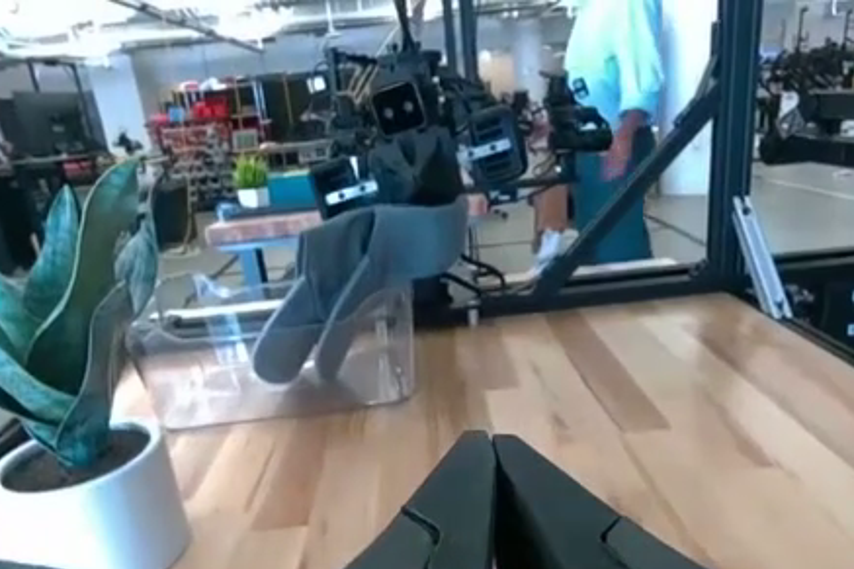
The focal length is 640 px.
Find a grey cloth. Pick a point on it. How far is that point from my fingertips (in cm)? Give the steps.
Where the fingertips would meet: at (503, 468), depth ≈ 11.0 cm
Grey cloth: at (385, 245), depth ≈ 52.0 cm
Forward = object depth - fingertip depth = 52.0 - 11.0 = 41.0 cm
Right of the fingertips ≈ -5.8 cm
Down from the fingertips ≈ -11.1 cm
Total distance = √(forward² + right² + down²) = √(41.0² + (-5.8)² + (-11.1)²) = 42.9 cm
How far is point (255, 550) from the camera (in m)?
0.396
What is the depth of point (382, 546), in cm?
6.7
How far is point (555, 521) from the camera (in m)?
0.073
